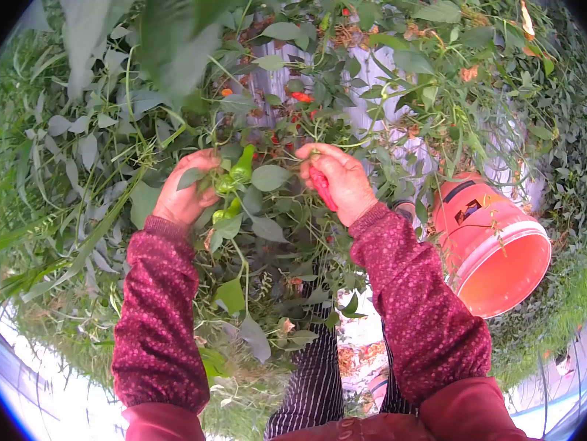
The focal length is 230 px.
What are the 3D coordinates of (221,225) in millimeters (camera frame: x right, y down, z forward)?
(-66, 5, 201)

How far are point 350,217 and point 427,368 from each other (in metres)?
0.21

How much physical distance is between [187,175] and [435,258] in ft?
1.04

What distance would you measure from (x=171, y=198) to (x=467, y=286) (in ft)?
2.23

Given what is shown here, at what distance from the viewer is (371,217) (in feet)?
0.85

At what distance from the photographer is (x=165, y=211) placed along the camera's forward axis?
264 mm

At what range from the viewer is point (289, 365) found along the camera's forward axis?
1.285ft

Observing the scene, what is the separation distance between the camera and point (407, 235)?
255 mm

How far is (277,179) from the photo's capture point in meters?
0.23

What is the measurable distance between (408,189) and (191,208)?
0.48 meters

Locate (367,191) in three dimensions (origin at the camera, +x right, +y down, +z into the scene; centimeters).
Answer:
(9.0, -3.6, 26.4)

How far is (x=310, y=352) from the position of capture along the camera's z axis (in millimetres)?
419

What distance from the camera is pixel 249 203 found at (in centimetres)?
25.9

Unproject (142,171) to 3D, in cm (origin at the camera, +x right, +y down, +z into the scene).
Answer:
(-21.7, -7.0, 26.8)

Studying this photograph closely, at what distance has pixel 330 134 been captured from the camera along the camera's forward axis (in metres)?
0.43

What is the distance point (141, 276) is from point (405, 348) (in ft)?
1.04

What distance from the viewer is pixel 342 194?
0.27 meters
